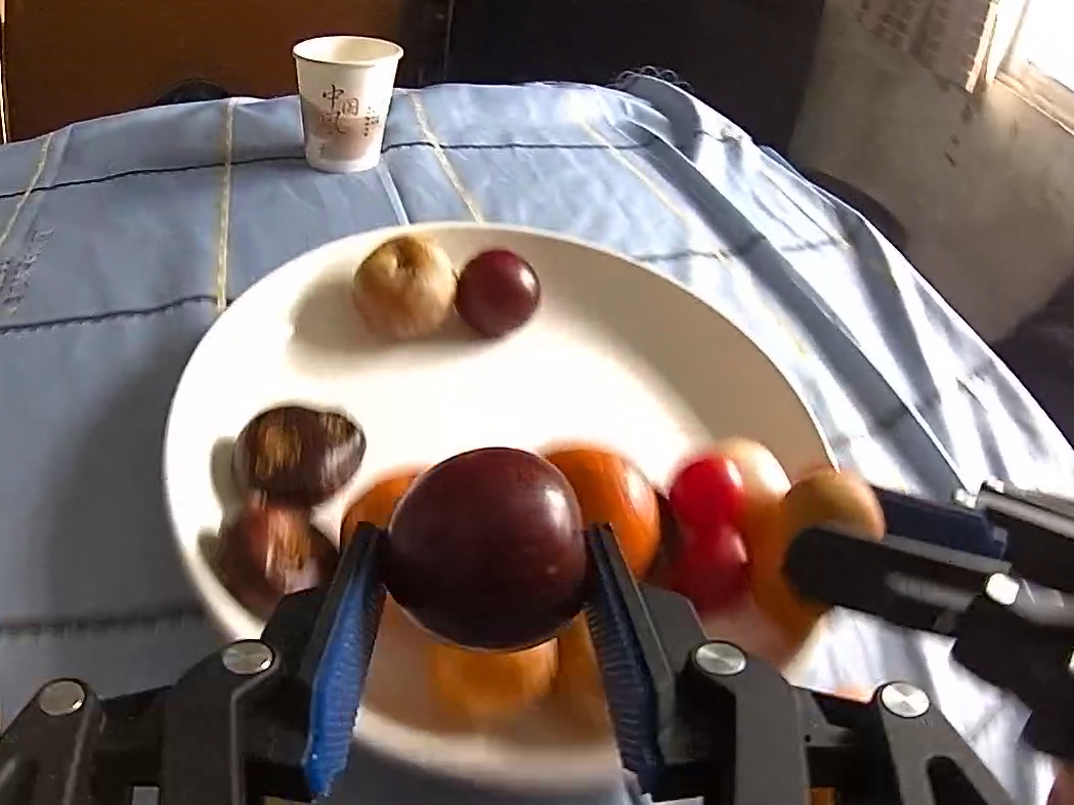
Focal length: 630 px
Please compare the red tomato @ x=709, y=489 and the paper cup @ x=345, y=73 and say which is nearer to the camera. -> red tomato
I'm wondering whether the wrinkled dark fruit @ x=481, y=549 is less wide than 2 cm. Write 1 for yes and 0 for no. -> 0
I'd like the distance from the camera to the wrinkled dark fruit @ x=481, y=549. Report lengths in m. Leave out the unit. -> 0.102
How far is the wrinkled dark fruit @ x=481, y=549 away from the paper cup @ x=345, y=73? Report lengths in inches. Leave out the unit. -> 13.7
